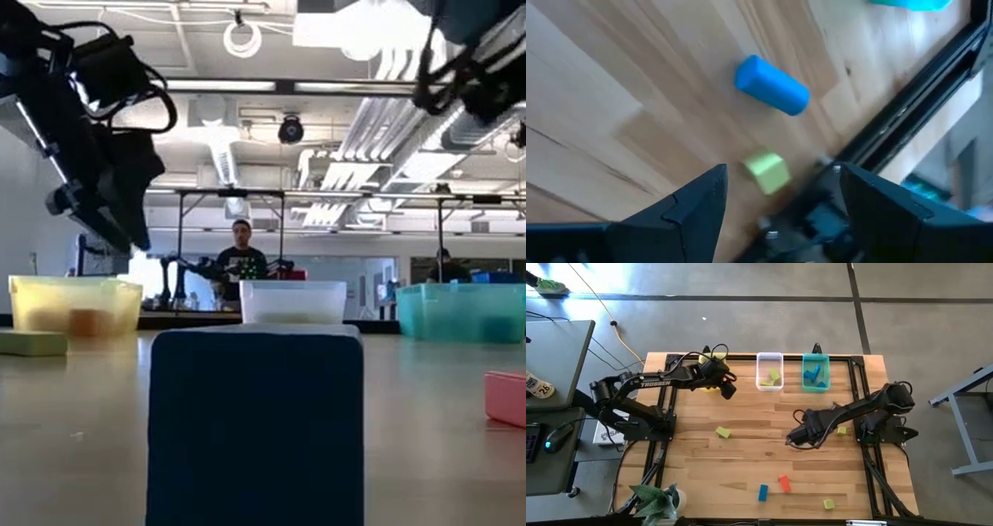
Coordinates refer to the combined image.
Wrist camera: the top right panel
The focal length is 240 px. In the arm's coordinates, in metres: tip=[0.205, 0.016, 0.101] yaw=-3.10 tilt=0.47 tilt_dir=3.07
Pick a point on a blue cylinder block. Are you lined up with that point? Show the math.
Blue cylinder block: pixel (771, 84)
Where the gripper would land: (714, 104)
Offset right in the image ~ 0.040 m
Offset up in the image ~ 0.019 m
Image right, in the arm's axes = (cos(yaw), sin(yaw)) = (cos(-3.10), sin(-3.10)) = (-0.999, -0.042)
Image up, in the arm's axes = (-sin(yaw), cos(yaw)) = (0.042, -0.999)
Move = offset right * image right + offset up * image up = 0.040 * (-0.999, -0.042) + 0.019 * (0.042, -0.999) = (-0.039, -0.021) m
Goal = tip + move = (0.205, 0.016) + (-0.039, -0.021) = (0.166, -0.005) m
Distance to move = sqrt((-0.039)**2 + (-0.021)**2) = 0.044 m
Lined up (within 0.02 m)? 0.044 >= 0.02, so no
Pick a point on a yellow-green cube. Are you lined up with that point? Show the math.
Yellow-green cube: pixel (767, 173)
Where the gripper would land: (714, 104)
Offset right in the image ~ 0.037 m
Offset up in the image ~ -0.065 m
Image right, in the arm's axes = (cos(yaw), sin(yaw)) = (cos(-3.10), sin(-3.10)) = (-0.999, -0.042)
Image up, in the arm's axes = (-sin(yaw), cos(yaw)) = (0.042, -0.999)
Move = offset right * image right + offset up * image up = 0.037 * (-0.999, -0.042) + (-0.065) * (0.042, -0.999) = (-0.040, 0.063) m
Goal = tip + move = (0.205, 0.016) + (-0.040, 0.063) = (0.165, 0.079) m
Distance to move = sqrt((-0.040)**2 + 0.063**2) = 0.075 m
Lined up (within 0.02 m)? 0.075 >= 0.02, so no
